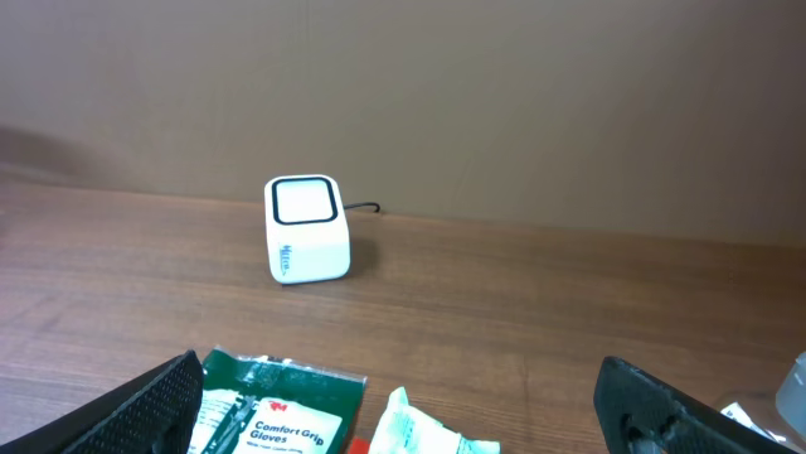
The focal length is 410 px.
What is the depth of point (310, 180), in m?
0.50
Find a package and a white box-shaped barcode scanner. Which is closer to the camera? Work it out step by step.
Package: at (281, 404), depth ≈ 29.7 cm
White box-shaped barcode scanner: at (306, 221), depth ≈ 45.4 cm
Compare the depths: 29.7 < 45.4
Answer: package
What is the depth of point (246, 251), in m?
0.52
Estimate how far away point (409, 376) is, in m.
0.34
